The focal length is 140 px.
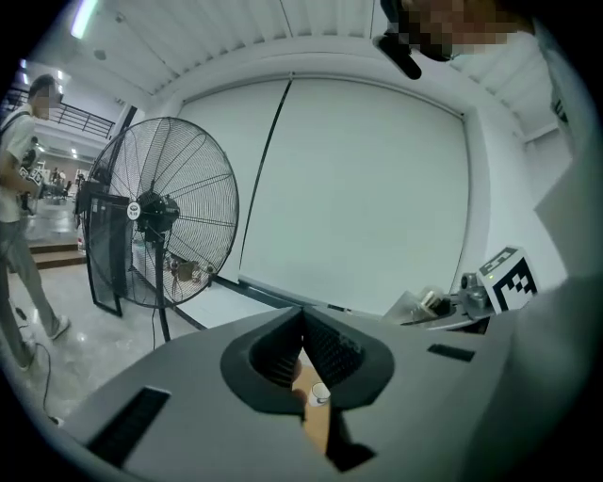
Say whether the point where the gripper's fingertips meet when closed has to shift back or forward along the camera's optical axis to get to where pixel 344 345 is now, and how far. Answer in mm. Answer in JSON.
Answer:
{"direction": "back", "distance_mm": 53}

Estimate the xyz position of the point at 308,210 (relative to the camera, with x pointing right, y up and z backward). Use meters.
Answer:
(0.053, 0.196, -0.966)

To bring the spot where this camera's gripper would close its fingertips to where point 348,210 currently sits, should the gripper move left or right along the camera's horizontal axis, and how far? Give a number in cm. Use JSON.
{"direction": "right", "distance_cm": 30.8}

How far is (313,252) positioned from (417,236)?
750 mm

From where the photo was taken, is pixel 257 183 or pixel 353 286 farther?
pixel 257 183

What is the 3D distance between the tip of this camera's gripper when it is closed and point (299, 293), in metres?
0.95

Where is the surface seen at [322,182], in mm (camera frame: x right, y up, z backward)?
(151, 394, -941)

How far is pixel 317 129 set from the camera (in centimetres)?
93.2

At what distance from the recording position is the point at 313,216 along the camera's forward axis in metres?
0.96

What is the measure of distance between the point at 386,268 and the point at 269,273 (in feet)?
2.73

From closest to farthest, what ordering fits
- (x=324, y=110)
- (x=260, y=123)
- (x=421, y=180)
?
(x=421, y=180) < (x=324, y=110) < (x=260, y=123)

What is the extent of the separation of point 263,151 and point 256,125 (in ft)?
0.99

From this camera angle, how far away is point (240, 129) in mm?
1057

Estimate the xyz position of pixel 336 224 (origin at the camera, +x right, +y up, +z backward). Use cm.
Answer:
(24.1, 9.6, -93.2)

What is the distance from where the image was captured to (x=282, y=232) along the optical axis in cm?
100.6

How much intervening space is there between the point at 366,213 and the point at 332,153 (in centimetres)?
48.7

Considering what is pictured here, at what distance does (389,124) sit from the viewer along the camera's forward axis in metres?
0.82

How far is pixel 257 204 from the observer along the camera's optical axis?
1.04 m

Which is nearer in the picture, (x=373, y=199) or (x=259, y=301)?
(x=373, y=199)

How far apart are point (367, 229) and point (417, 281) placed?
0.55 meters

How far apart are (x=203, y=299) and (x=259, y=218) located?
81.9 centimetres

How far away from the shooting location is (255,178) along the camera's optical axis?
1036 millimetres

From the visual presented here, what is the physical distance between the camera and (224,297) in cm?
109.5

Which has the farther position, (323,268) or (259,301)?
(259,301)

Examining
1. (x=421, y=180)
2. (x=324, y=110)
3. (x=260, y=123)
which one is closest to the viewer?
(x=421, y=180)

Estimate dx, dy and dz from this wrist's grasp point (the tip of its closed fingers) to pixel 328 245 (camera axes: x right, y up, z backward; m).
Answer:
(0.177, 0.010, -0.836)

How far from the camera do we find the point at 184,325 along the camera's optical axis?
98.5 centimetres
